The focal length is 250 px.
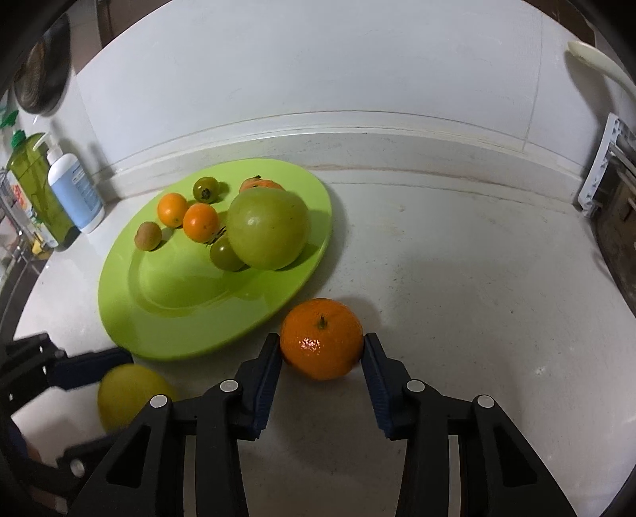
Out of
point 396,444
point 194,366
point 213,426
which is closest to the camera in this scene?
point 213,426

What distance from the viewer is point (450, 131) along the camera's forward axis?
19.8cm

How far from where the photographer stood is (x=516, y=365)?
0.108m

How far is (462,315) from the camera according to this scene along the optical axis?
0.135m

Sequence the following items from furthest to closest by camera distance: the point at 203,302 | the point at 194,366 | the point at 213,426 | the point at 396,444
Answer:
the point at 203,302 > the point at 194,366 > the point at 396,444 > the point at 213,426

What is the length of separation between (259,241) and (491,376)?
0.499 feet

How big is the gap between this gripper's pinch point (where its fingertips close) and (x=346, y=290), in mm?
39

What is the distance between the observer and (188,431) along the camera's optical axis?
0.201ft

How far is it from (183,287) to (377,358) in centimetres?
14.2

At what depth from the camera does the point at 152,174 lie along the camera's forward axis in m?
0.260

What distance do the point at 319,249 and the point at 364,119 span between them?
158mm

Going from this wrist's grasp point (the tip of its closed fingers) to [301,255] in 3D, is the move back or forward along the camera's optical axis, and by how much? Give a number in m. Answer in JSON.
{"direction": "forward", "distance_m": 0.021}

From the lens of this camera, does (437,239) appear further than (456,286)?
Yes

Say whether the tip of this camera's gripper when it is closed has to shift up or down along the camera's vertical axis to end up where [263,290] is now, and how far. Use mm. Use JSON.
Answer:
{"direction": "up", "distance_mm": 27}

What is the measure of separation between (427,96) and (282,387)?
27.3cm

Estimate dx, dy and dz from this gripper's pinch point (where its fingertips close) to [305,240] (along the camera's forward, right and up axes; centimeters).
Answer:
(0.6, -1.0, 5.5)

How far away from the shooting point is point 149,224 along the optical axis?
0.179 metres

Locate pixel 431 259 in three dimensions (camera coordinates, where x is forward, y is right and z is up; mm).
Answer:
(164, 79, 10)

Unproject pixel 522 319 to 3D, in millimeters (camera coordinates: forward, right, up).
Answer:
(126, 140, -32)

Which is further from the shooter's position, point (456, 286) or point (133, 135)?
point (133, 135)

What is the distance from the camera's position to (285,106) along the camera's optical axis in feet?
0.680

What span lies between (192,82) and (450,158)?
11.46 inches

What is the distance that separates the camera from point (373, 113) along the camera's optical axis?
204 mm

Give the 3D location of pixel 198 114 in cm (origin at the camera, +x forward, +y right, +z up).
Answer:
(21.1, -14.0, 18.2)

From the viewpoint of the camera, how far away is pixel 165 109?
0.653ft

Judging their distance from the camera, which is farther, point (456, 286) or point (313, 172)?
point (313, 172)

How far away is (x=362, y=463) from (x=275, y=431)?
0.047 m
